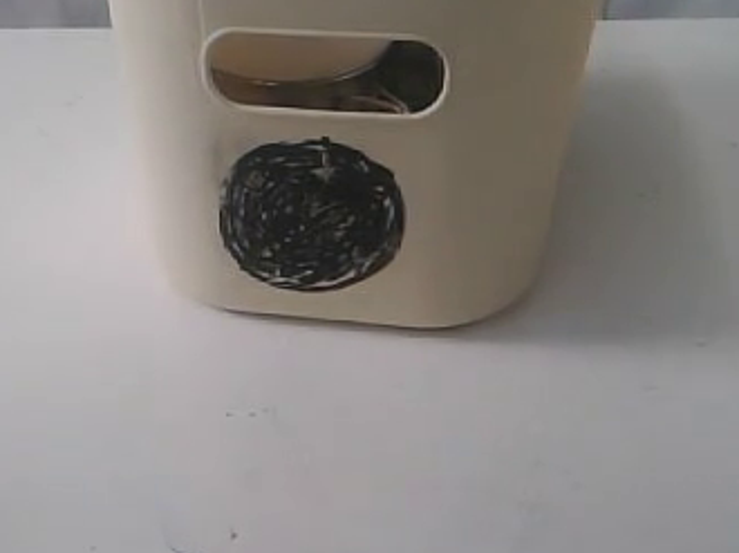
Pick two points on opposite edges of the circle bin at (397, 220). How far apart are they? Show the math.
Physical size ≈ 15.2 cm
Edges: (131, 114), (574, 114)
Size in pixels = 574 - 131 = 443 px
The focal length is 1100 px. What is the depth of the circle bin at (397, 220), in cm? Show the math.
Distance from the camera = focal length * physical size / size in pixels = 1100 * 15.2 / 443 = 37.7 cm
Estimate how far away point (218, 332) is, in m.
0.428
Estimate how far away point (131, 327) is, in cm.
43.4
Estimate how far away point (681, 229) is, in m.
0.474
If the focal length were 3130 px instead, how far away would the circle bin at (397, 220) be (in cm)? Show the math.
Distance from the camera = focal length * physical size / size in pixels = 3130 * 15.2 / 443 = 107.4 cm
